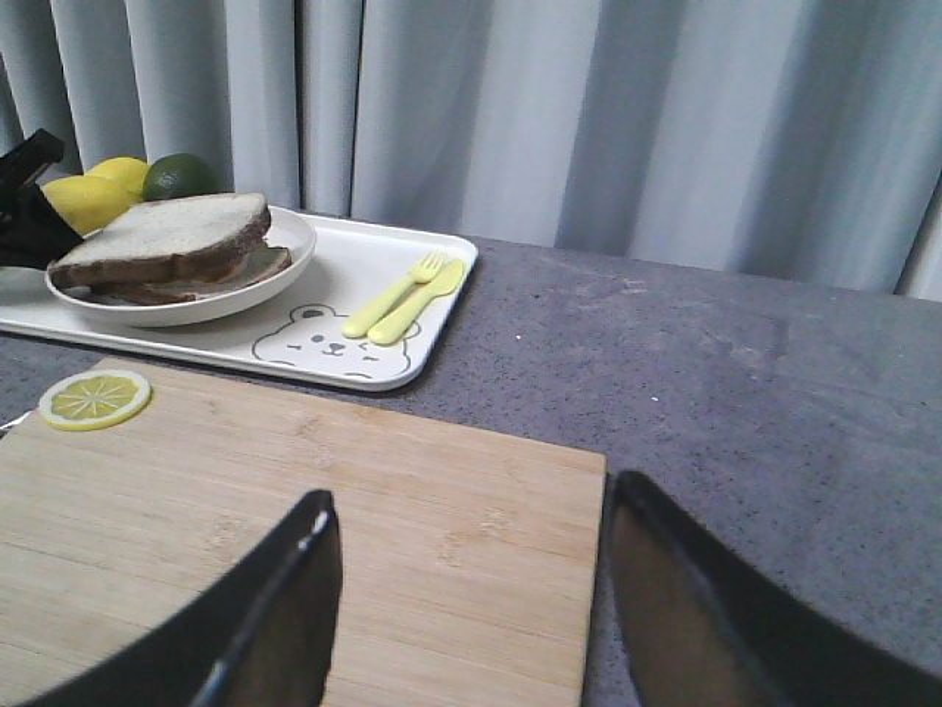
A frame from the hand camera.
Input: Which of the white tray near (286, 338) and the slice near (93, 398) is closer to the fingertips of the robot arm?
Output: The slice is the closer one.
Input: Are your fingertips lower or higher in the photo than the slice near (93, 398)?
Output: In the photo, the fingertips appear lower than the slice near (93, 398).
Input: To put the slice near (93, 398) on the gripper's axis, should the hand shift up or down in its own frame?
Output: The gripper should go down.
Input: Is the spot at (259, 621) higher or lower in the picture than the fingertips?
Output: The spot at (259, 621) is lower in the picture.
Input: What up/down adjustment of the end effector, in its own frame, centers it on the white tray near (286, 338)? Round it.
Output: The gripper should go 12 cm down.
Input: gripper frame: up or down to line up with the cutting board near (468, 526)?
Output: Move the gripper down.
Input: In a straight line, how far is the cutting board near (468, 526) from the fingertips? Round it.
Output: The fingertips are 25 cm from the cutting board.
